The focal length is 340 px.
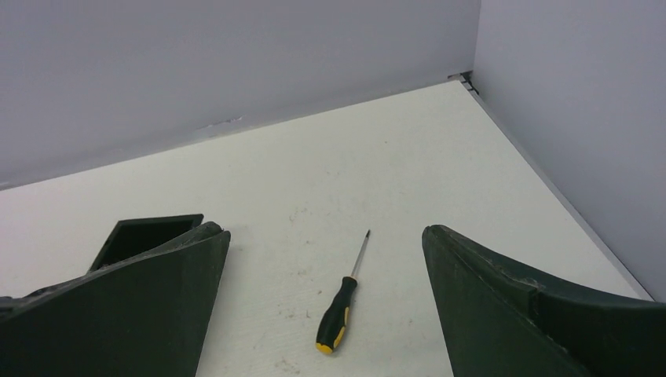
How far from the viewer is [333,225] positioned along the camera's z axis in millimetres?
456

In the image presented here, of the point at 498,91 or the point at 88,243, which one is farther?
the point at 498,91

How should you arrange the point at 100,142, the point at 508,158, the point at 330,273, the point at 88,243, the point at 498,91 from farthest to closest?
the point at 100,142 → the point at 498,91 → the point at 88,243 → the point at 508,158 → the point at 330,273

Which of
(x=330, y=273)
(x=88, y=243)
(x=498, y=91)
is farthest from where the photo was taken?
(x=498, y=91)

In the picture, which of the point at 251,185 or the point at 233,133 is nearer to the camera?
the point at 251,185

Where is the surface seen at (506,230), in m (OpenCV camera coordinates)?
(0.208, 0.050, 0.401)

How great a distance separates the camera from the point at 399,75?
0.662 m

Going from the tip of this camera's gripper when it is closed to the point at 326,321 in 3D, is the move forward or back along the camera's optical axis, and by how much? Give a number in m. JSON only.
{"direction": "forward", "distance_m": 0.194}

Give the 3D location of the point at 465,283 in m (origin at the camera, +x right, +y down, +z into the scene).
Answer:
(0.042, 0.029, 0.105)

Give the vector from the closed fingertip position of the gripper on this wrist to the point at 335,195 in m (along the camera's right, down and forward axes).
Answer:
(0.011, -0.008, 0.343)

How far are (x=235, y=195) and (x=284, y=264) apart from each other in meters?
0.163

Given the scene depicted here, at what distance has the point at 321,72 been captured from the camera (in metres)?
0.634

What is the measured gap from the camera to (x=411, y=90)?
67.0cm

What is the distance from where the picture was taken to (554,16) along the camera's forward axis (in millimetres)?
415

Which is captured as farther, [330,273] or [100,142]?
[100,142]

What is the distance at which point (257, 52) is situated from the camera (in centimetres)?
58.9

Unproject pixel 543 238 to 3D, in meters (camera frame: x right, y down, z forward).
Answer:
(0.244, 0.057, 0.386)

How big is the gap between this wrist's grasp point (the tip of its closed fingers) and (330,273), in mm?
271

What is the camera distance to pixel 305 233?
45.5 cm

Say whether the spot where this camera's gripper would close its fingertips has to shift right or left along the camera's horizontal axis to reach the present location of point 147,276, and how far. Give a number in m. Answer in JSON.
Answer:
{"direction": "left", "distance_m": 0.044}

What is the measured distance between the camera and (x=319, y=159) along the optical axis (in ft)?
1.812

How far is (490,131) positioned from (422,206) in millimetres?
182

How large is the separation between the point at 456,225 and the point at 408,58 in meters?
0.363

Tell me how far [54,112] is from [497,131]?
0.763 metres

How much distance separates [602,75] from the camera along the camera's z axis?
0.366 m

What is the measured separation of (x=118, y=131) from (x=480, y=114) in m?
0.664

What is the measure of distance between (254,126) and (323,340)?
0.462 meters
